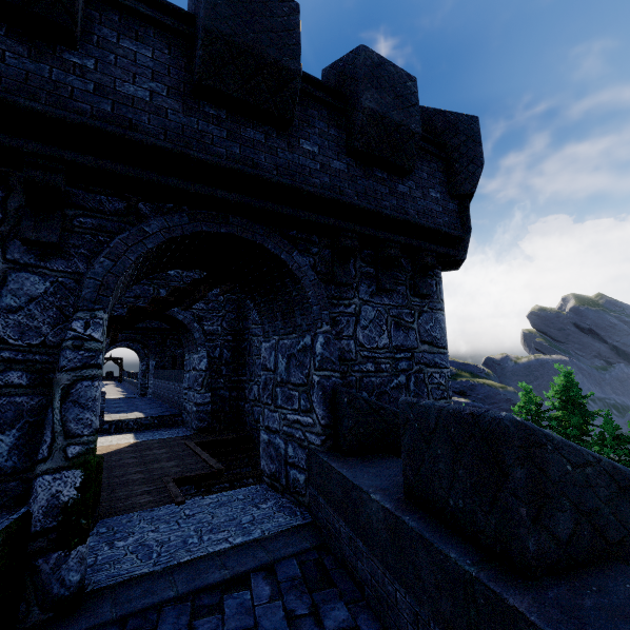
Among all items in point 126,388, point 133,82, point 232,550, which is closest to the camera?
point 133,82

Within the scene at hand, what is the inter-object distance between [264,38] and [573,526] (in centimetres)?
599

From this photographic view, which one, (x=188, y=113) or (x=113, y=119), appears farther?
(x=188, y=113)

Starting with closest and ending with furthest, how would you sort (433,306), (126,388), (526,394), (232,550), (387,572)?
(387,572) → (232,550) → (433,306) → (526,394) → (126,388)

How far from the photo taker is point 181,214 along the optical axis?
4.49 metres

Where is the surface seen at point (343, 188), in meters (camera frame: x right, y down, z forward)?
(0.49, -2.10, 5.52)

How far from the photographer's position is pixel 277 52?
452 centimetres

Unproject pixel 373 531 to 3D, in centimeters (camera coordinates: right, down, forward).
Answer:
(56, 205, 323)

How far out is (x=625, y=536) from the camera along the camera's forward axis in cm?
219

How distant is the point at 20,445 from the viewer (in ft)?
11.4

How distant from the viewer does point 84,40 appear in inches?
149

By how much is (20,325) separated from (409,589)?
4.39 meters

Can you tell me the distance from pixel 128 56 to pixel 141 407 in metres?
15.7

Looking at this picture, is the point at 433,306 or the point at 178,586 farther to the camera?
the point at 433,306

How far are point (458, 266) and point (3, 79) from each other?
7625mm

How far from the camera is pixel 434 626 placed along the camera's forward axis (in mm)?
2375

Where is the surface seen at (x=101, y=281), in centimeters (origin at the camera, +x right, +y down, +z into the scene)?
(-244, -38, 393)

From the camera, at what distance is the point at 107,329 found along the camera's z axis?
5.58 m

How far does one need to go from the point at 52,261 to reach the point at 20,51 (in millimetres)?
2134

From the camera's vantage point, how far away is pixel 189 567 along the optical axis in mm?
3988

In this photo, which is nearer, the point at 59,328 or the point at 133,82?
the point at 59,328

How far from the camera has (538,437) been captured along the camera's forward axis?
2.11 meters

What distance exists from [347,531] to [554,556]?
2322mm
